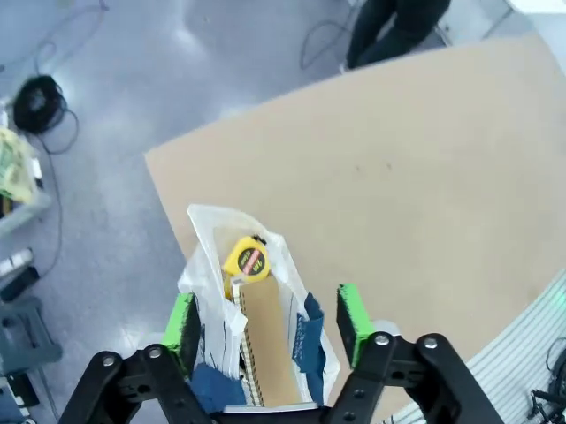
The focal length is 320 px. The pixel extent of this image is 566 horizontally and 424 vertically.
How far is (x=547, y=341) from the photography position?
0.681 meters

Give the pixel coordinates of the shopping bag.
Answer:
(252, 310)

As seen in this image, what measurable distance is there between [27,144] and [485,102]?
1840 mm

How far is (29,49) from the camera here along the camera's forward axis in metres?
1.392

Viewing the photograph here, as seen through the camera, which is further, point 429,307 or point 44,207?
point 44,207

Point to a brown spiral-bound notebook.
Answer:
(268, 344)

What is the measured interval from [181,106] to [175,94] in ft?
0.267

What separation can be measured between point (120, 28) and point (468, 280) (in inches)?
78.44

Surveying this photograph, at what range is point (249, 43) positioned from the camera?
1498 millimetres

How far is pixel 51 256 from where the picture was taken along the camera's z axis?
50.67 inches

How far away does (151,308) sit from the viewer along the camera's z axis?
129.1 centimetres

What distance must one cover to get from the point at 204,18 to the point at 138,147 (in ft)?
2.679

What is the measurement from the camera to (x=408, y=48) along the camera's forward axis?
3.373 feet

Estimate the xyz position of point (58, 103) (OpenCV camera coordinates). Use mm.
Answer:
(-1221, -612, 1368)

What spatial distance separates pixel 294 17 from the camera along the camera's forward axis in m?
1.550

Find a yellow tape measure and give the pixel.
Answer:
[246,259]

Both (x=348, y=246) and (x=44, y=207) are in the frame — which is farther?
(x=44, y=207)

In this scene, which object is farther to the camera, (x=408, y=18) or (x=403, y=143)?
(x=408, y=18)

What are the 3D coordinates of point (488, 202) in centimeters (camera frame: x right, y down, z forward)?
(41.0, -2.7, 54.9)

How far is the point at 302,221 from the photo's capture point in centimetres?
51.0
